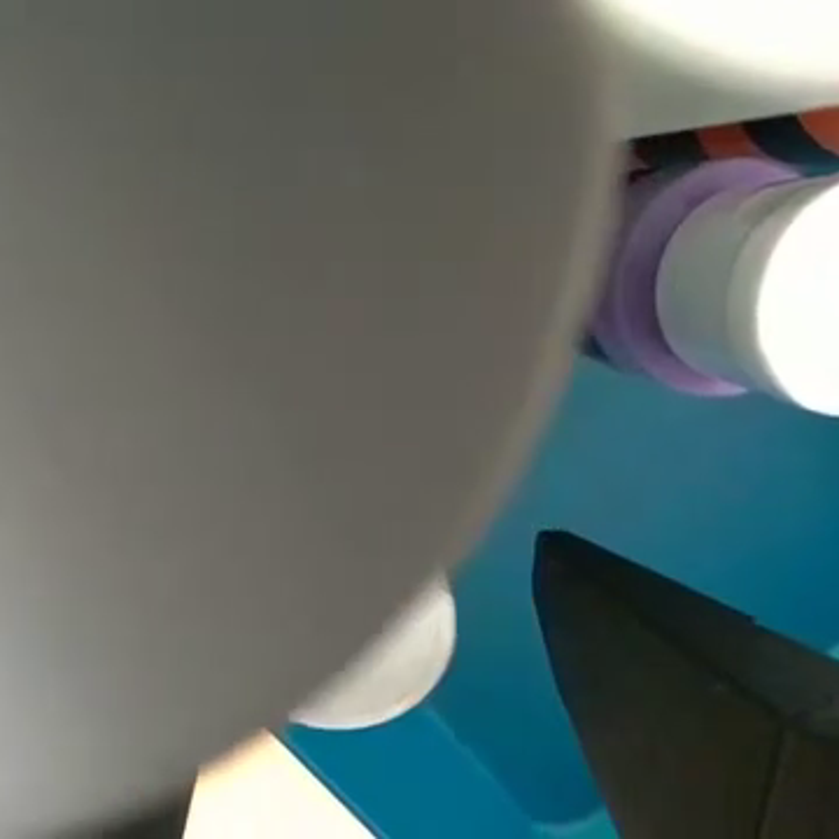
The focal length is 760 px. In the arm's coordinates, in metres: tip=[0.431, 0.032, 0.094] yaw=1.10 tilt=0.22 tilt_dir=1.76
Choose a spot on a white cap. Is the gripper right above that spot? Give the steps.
White cap: pixel (816, 294)
Spot straight below the gripper: (300, 437)
Error right in the picture: about 0.040 m
Error up in the picture: about 0.038 m
Picture right, in the arm's axes = (cos(yaw), sin(yaw)) = (cos(1.10), sin(1.10)) = (0.454, 0.891)
Picture up, in the arm's axes = (-sin(yaw), cos(yaw)) = (-0.891, 0.454)
Move = error right * picture right + error up * picture up = 0.040 * (0.454, 0.891) + 0.038 * (-0.891, 0.454) = (-0.016, 0.053) m
New position = tip + move = (0.431, 0.032) + (-0.016, 0.053) = (0.415, 0.085) m
Distance to move = sqrt((-0.016)^2 + 0.053^2) = 0.055 m
Lined up (within 0.02 m)? 0.055 >= 0.02, so no
